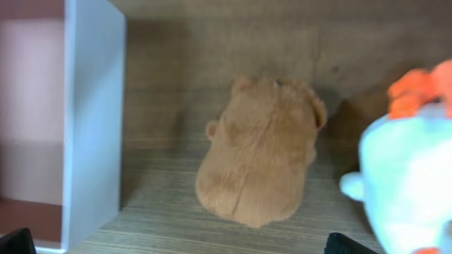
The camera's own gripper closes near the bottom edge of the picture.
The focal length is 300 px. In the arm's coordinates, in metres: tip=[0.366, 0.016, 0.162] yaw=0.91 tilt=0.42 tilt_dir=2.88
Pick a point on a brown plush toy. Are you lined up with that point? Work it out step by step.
Brown plush toy: pixel (269, 123)
Spot straight below the gripper: (211, 180)
Gap right in the picture ≈ 0.037 m
Gap up in the picture ≈ 0.039 m
Picture right, in the arm's axes = (cos(yaw), sin(yaw)) = (cos(0.91), sin(0.91)) = (0.614, 0.790)
Picture up, in the arm's axes = (-sin(yaw), cos(yaw)) = (-0.790, 0.614)
Move = gap right · picture right + gap up · picture up = 0.037 · (0.614, 0.790) + 0.039 · (-0.790, 0.614) = (-0.008, 0.053) m
New position = tip + move = (0.366, 0.016) + (-0.008, 0.053) = (0.358, 0.069) m
Length of the move = √((-0.008)² + 0.053²) = 0.054 m
Lined up (within 0.02 m)? 0.054 ≥ 0.02, so no
